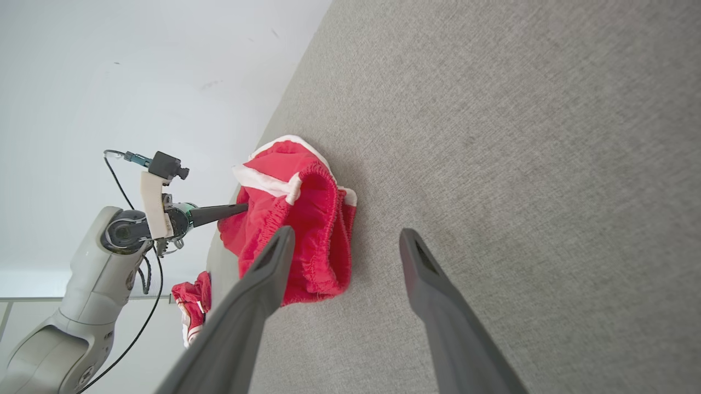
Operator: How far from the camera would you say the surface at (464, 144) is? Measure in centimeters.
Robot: About 14.0 cm from the camera.
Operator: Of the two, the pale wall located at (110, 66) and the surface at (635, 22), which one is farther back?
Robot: Probably the pale wall located at (110, 66).
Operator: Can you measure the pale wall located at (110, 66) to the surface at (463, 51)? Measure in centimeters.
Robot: Roughly 63.9 cm.
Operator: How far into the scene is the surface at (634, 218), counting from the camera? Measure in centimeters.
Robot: Approximately 8.4 cm.
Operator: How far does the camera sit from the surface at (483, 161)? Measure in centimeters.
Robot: Roughly 13.0 cm.
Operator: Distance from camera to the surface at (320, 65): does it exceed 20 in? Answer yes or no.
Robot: no
